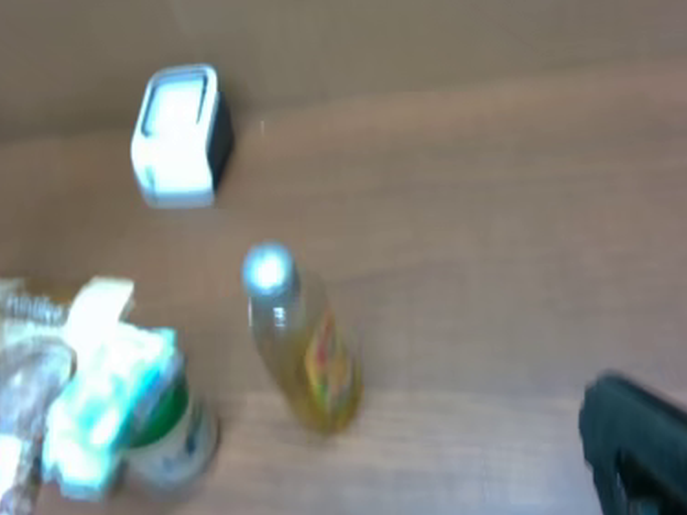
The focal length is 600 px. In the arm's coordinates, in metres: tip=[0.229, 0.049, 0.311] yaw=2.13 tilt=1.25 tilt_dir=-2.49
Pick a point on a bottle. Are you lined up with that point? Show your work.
Bottle: at (303, 350)
Spot straight below the gripper: below the image
Offset right in the image: about -0.059 m
Offset up in the image: about 0.147 m
Image right, in the arm's axes = (cos(yaw), sin(yaw)) = (cos(2.13), sin(2.13)) = (-0.531, 0.848)
Image up, in the arm's axes = (-sin(yaw), cos(yaw)) = (-0.848, -0.531)
Move = offset right * image right + offset up * image up = -0.059 * (-0.531, 0.848) + 0.147 * (-0.848, -0.531) = (-0.093, -0.128) m
Target = tip + move = (0.229, 0.049) + (-0.093, -0.128) = (0.136, -0.079) m
Distance to move = sqrt((-0.093)^2 + (-0.128)^2) = 0.158 m
Lined up (within 0.02 m)? 0.158 >= 0.02, so no
